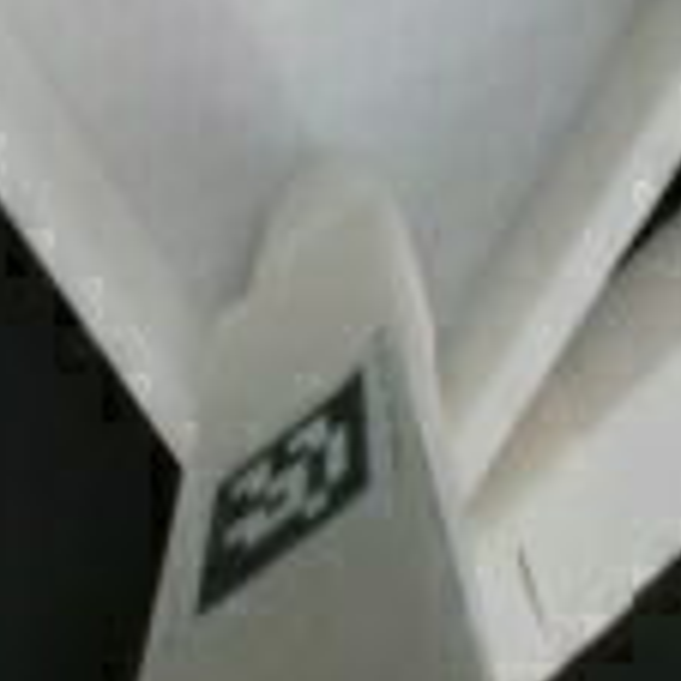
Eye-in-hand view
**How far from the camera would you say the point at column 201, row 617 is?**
Maybe 3.8 in.

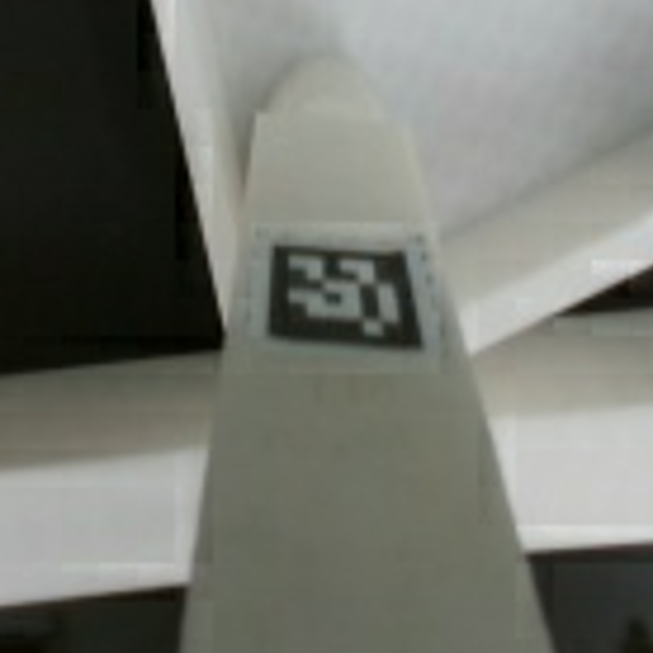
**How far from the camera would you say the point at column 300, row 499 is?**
Maybe 2.9 in.

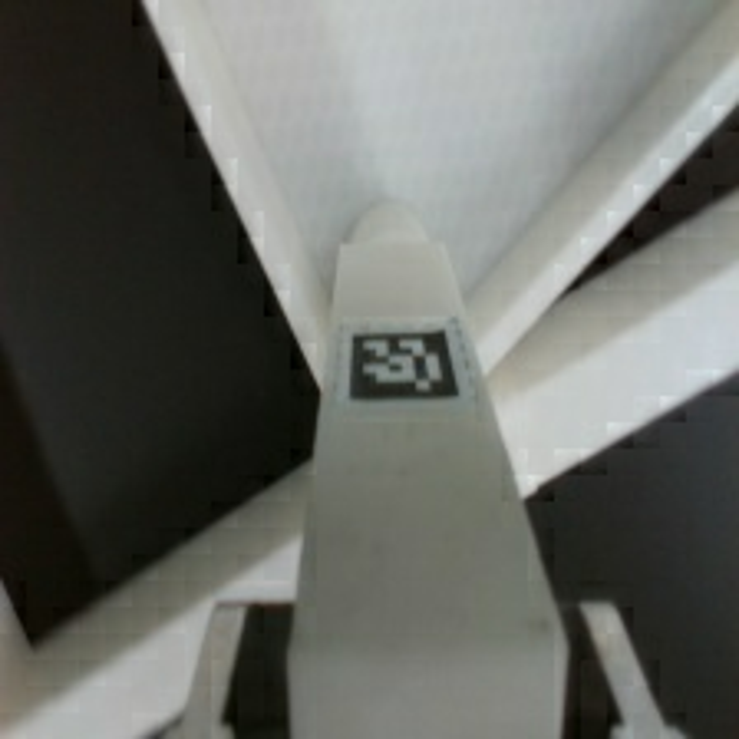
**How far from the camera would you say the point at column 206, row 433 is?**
Maybe 7.7 in.

